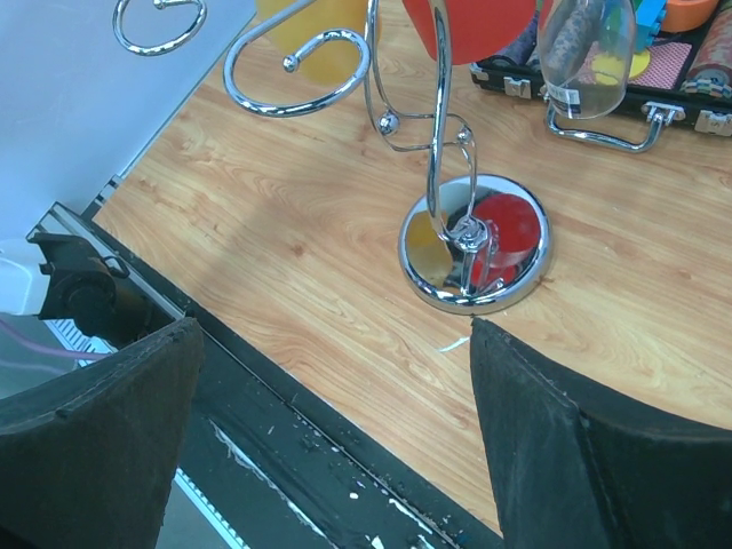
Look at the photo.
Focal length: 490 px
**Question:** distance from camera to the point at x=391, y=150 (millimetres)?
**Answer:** about 572 mm

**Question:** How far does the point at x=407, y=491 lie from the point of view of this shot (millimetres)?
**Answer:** about 418 mm

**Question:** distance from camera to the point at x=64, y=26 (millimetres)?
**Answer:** about 652 mm

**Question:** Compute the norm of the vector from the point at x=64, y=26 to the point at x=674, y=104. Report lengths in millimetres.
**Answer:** about 744 mm

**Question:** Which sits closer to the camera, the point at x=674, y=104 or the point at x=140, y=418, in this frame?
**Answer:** the point at x=140, y=418

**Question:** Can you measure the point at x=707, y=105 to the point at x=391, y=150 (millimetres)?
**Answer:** about 301 mm

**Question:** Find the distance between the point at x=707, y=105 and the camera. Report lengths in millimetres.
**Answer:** about 428 mm

